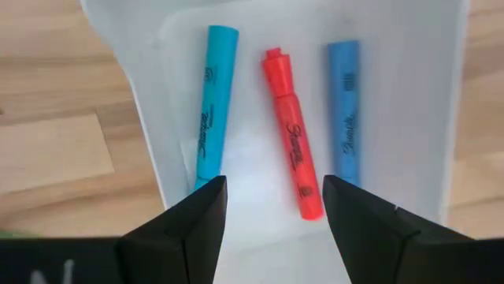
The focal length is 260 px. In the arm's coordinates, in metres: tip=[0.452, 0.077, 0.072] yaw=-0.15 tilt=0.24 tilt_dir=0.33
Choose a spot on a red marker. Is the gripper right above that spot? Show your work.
Red marker: pixel (276, 63)
Going straight down, the gripper lands at: (246, 147)
Error right in the image ≈ 0.016 m
Error up in the image ≈ 0.056 m
Image right, in the arm's axes = (cos(yaw), sin(yaw)) = (cos(-0.15), sin(-0.15)) = (0.989, -0.149)
Image up, in the arm's axes = (-sin(yaw), cos(yaw)) = (0.149, 0.989)
Move = error right · image right + error up · image up = 0.016 · (0.989, -0.149) + 0.056 · (0.149, 0.989) = (0.024, 0.053) m
Target = tip + move = (0.452, 0.077) + (0.024, 0.053) = (0.476, 0.130) m
Distance to move = √(0.024² + 0.053²) = 0.058 m
Lined up (within 0.02 m)? 0.058 ≥ 0.02, so no
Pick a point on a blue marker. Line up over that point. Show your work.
Blue marker: pixel (223, 35)
Going straight down, the gripper lands at: (246, 147)
Error right in the image ≈ -0.016 m
Error up in the image ≈ 0.071 m
Image right, in the arm's axes = (cos(yaw), sin(yaw)) = (cos(-0.15), sin(-0.15)) = (0.989, -0.149)
Image up, in the arm's axes = (-sin(yaw), cos(yaw)) = (0.149, 0.989)
Move = error right · image right + error up · image up = -0.016 · (0.989, -0.149) + 0.071 · (0.149, 0.989) = (-0.005, 0.073) m
Target = tip + move = (0.452, 0.077) + (-0.005, 0.073) = (0.447, 0.150) m
Distance to move = √((-0.005)² + 0.073²) = 0.073 m
Lined up already (within 0.02 m)? 0.073 ≥ 0.02, so no
